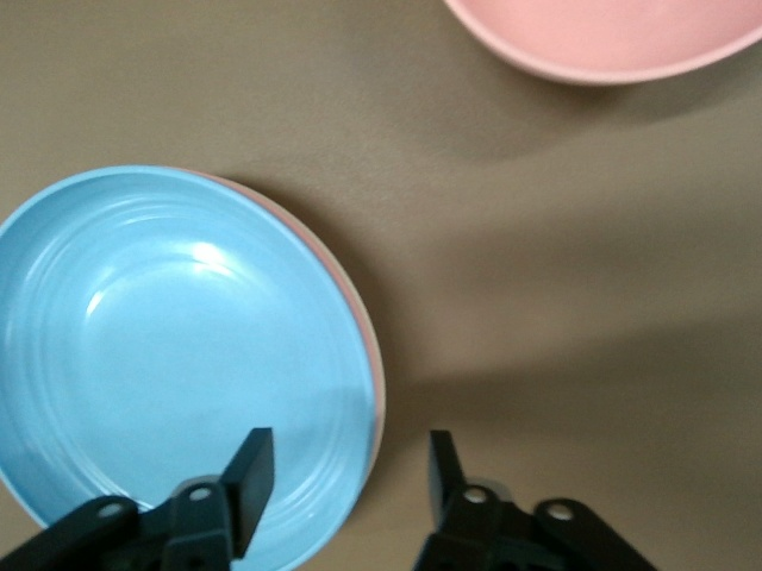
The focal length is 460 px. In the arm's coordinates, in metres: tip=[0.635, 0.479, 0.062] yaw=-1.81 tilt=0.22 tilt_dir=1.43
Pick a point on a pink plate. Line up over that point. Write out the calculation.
Pink plate: pixel (597, 42)
Going straight down, the gripper lands at: (372, 421)
Error right in the image ≈ 0.085 m
Error up in the image ≈ 0.147 m
Image right, in the arm's axes = (cos(yaw), sin(yaw)) = (cos(-1.81), sin(-1.81)) = (-0.237, -0.972)
Image up, in the arm's axes = (-sin(yaw), cos(yaw)) = (0.972, -0.237)
Move = error right × image right + error up × image up = 0.085 × (-0.237, -0.972) + 0.147 × (0.972, -0.237) = (0.123, -0.117) m
Goal = tip + move = (0.635, 0.479) + (0.123, -0.117) = (0.758, 0.362) m
Length of the move = √(0.123² + (-0.117)²) = 0.170 m
Already lined up (within 0.02 m)? 0.170 ≥ 0.02, so no
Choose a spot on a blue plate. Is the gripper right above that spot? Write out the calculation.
Blue plate: pixel (179, 318)
Going straight down, the gripper lands at: (372, 421)
Error right in the image ≈ -0.103 m
Error up in the image ≈ 0.037 m
Image right, in the arm's axes = (cos(yaw), sin(yaw)) = (cos(-1.81), sin(-1.81)) = (-0.237, -0.972)
Image up, in the arm's axes = (-sin(yaw), cos(yaw)) = (0.972, -0.237)
Move = error right × image right + error up × image up = -0.103 × (-0.237, -0.972) + 0.037 × (0.972, -0.237) = (0.060, 0.091) m
Goal = tip + move = (0.635, 0.479) + (0.060, 0.091) = (0.695, 0.570) m
Length of the move = √(0.060² + 0.091²) = 0.109 m
Lined up (within 0.02 m)? 0.109 ≥ 0.02, so no
